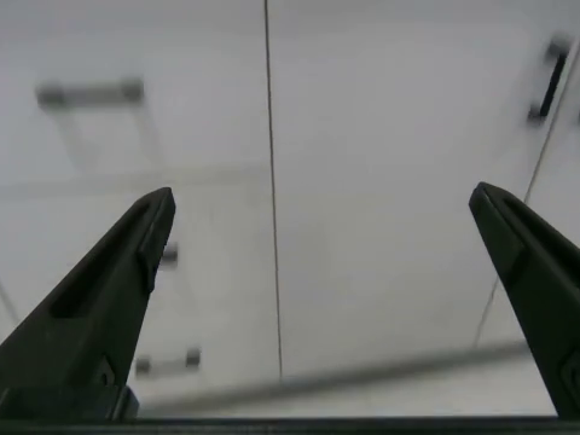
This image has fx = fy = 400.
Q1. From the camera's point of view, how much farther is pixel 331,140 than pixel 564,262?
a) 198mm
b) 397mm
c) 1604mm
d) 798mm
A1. b) 397mm

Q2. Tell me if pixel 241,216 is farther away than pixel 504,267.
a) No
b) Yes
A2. b) Yes

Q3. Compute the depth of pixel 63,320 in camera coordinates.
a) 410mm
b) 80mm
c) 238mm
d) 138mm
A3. b) 80mm

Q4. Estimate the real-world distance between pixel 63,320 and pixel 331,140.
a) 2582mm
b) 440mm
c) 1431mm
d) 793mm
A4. b) 440mm

